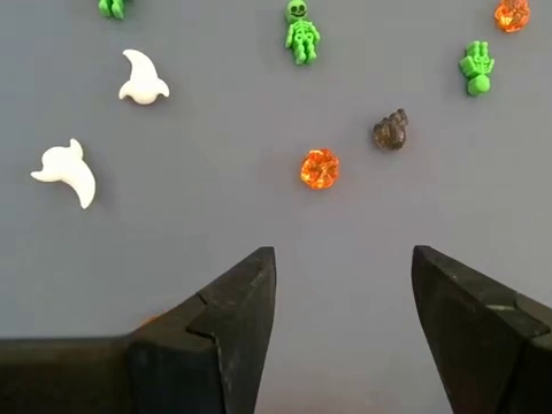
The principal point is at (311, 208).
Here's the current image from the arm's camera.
[request] Vector, fingertips to the green skeleton, camera axes x right, y down, z forward, inches.
[reply] (-0.5, -4.8, 4.1)
[request] What is the position of the orange pumpkin expressed in the camera frame? Axes: x right, y down, z forward. Answer in inches.
[reply] (0.3, -0.9, 8.5)
